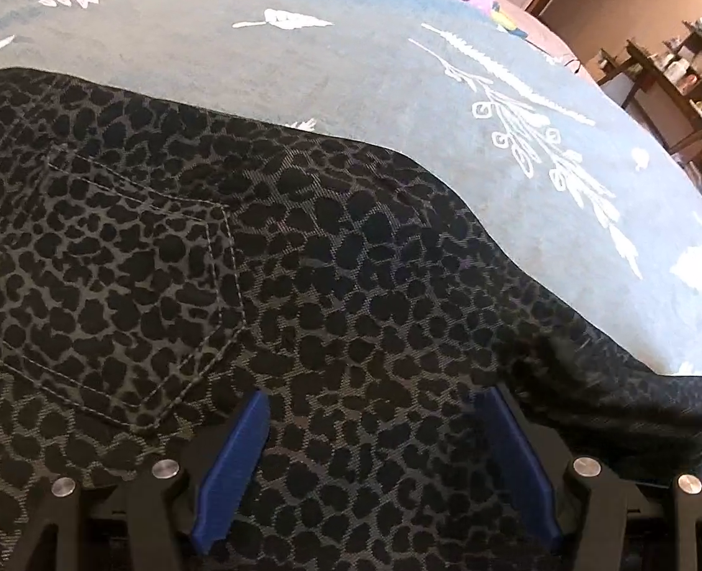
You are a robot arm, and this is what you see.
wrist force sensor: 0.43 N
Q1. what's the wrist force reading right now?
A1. 0.43 N

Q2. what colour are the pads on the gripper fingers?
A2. blue

Q3. I need to know if the grey-blue bedspread at <381, 86> is closer than 14 centimetres to the camera.
A3. no

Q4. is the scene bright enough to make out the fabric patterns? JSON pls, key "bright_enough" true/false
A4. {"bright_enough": true}

Q5. Does pixel <566, 213> appear closer to the camera than pixel <682, 222> in this picture?
A5. yes

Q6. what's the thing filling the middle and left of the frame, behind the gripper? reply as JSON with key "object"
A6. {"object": "animal-print garment with a stitched patch pocket, probably trousers"}

